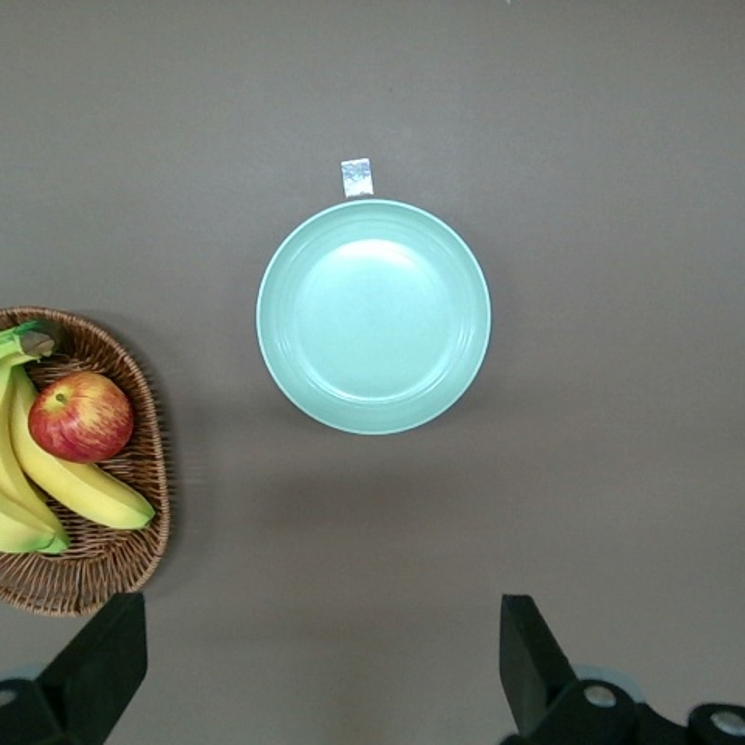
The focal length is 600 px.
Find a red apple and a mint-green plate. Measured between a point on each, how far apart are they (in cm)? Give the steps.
Red apple: at (81, 419), depth: about 48.0 cm
Mint-green plate: at (374, 298), depth: about 52.5 cm
Difference in the image plane: about 25.7 cm
Depth difference = 52.5 - 48.0 = 4.5 cm
Total distance = sqrt(difference in the image plane^2 + depth difference^2) = sqrt(25.7^2 + 4.5^2) = 26.1 cm
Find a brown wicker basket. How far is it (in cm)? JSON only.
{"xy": [104, 562], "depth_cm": 56.2}
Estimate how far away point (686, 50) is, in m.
0.497
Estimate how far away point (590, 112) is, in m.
0.505
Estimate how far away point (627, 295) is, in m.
0.529
